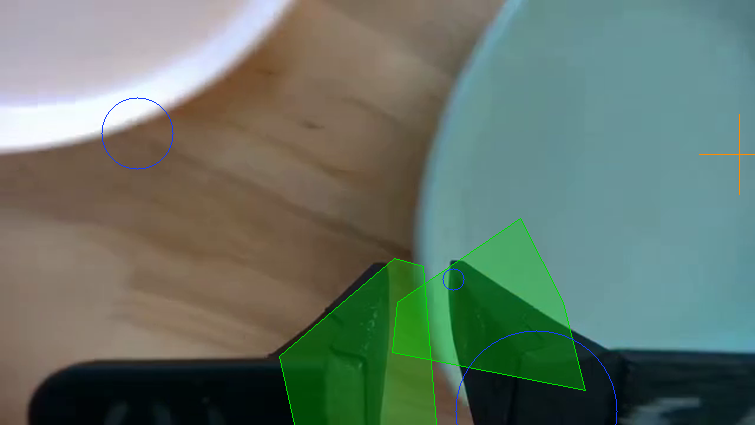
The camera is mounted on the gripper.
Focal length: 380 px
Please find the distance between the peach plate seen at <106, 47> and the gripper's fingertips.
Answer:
approx. 10.4 centimeters
